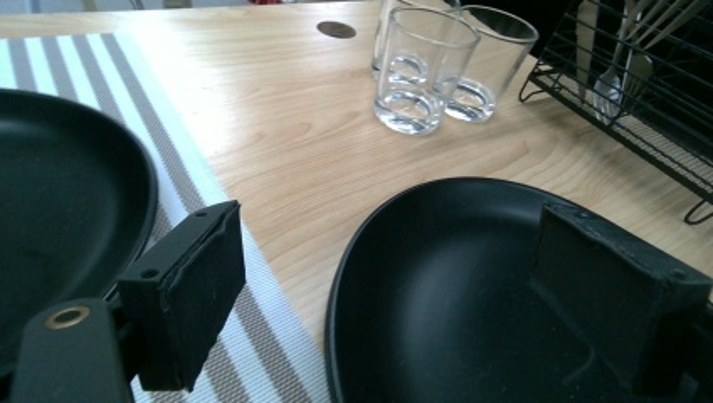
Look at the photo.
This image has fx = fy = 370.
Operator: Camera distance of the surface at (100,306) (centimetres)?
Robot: 6.1 cm.
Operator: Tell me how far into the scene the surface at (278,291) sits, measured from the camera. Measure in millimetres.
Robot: 198 mm.
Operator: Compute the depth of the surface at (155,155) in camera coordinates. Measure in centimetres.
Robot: 25.1 cm.
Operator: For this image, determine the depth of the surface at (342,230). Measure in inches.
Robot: 9.3 in.
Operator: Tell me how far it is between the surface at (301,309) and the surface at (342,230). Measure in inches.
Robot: 2.4 in.
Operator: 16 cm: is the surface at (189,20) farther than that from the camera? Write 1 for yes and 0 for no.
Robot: 1
